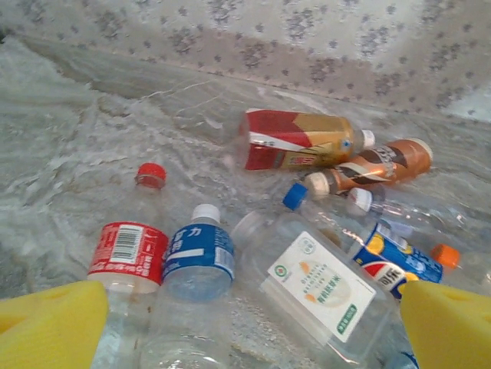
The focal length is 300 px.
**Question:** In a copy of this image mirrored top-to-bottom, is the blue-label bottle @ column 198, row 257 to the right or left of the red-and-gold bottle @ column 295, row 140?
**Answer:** left

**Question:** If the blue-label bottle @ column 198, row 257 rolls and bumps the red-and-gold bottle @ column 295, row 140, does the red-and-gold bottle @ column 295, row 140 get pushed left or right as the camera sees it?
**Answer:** right

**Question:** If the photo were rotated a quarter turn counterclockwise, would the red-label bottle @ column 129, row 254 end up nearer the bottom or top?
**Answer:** bottom

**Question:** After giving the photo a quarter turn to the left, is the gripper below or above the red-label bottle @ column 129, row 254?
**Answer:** above

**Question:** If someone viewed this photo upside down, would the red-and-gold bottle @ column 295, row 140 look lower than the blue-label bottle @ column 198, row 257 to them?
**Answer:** yes

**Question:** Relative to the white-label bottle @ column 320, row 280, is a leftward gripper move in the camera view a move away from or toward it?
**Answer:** away from

